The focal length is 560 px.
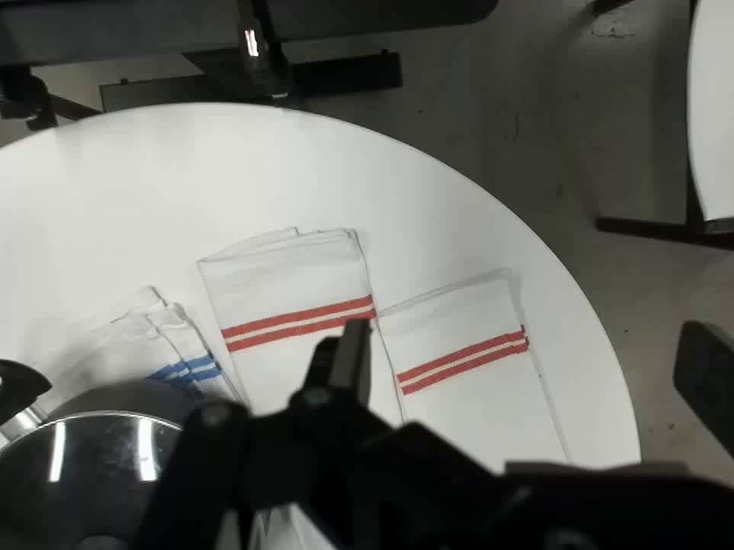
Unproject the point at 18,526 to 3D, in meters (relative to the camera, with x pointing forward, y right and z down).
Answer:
(0.488, -0.284, 0.207)

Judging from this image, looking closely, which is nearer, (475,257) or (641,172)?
(475,257)

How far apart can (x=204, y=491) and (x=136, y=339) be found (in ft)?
1.71

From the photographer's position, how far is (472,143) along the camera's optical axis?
1255 millimetres

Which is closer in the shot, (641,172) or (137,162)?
(137,162)

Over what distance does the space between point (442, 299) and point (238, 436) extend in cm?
48.2

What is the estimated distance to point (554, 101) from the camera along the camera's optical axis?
124.4 centimetres

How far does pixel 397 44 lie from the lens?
121.5 centimetres

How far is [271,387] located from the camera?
58.3 cm

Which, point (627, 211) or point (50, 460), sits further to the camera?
point (627, 211)

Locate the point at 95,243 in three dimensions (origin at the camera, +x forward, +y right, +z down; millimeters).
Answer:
(557, -255, -30)

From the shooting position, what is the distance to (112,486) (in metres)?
0.48

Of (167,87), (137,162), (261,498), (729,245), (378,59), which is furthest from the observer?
(378,59)

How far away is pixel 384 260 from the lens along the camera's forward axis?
56.7 centimetres

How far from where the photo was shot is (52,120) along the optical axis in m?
0.52

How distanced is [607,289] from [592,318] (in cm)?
80.9

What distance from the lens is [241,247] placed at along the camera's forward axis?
56.0 centimetres

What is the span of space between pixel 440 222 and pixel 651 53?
995 millimetres

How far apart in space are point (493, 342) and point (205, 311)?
0.29 meters

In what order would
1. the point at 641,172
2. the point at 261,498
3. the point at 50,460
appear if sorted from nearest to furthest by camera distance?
the point at 261,498 < the point at 50,460 < the point at 641,172

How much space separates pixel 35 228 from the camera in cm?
55.3

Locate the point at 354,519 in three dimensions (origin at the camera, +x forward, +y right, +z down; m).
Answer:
(0.102, -0.002, 0.044)

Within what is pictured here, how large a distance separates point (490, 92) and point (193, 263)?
90.1 cm
